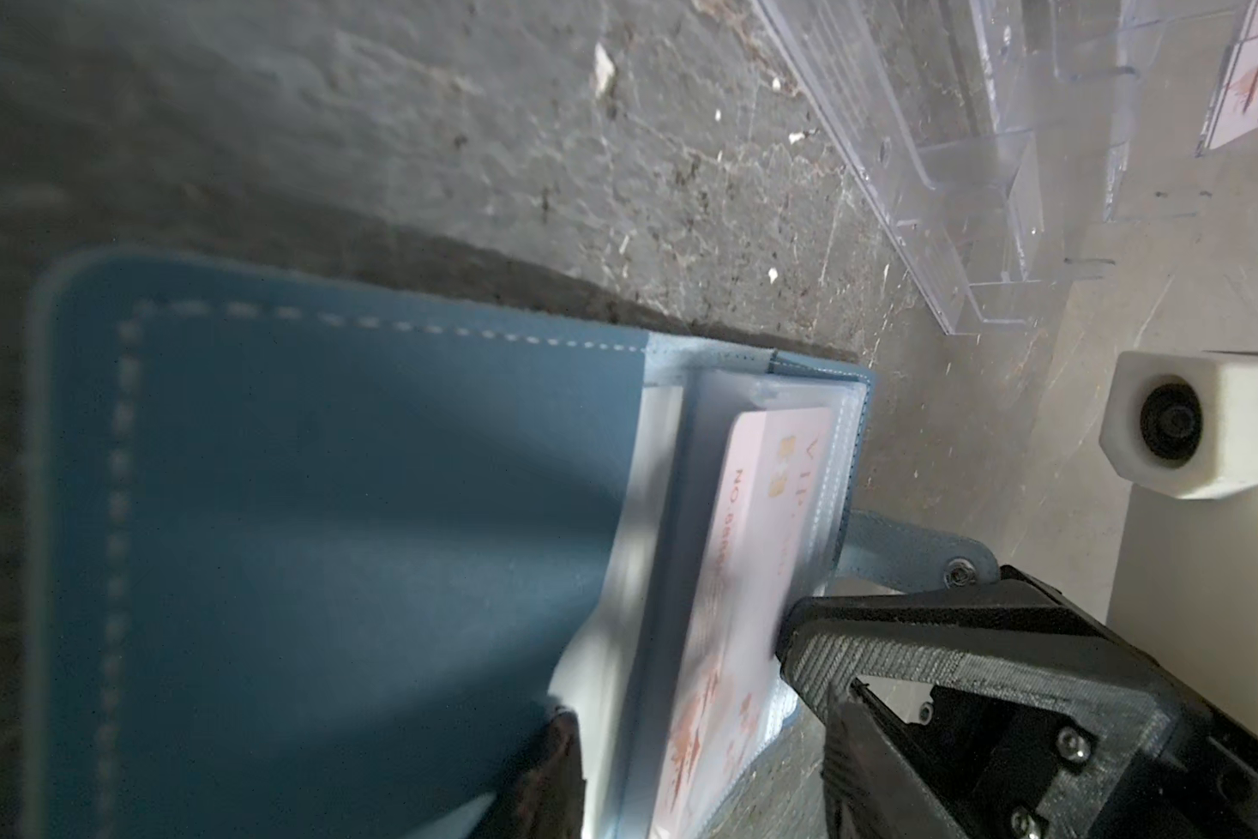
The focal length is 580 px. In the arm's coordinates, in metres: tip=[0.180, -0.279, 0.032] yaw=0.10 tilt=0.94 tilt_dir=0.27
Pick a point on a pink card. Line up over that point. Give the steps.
Pink card: pixel (779, 440)
Going straight down, the gripper lands at: (632, 711)
Gap right in the picture: about 0.041 m
Gap up in the picture: about 0.037 m
Picture right, in the arm's axes = (cos(yaw), sin(yaw)) = (cos(0.10), sin(0.10)) = (0.995, 0.100)
Picture up, in the arm's axes = (-sin(yaw), cos(yaw)) = (-0.100, 0.995)
Move = gap right * picture right + gap up * picture up = 0.041 * (0.995, 0.100) + 0.037 * (-0.100, 0.995) = (0.037, 0.041) m
Target = tip + move = (0.180, -0.279) + (0.037, 0.041) = (0.217, -0.238) m
Distance to move = sqrt(0.037^2 + 0.041^2) = 0.055 m
Already lined up (within 0.02 m)? 0.055 >= 0.02, so no
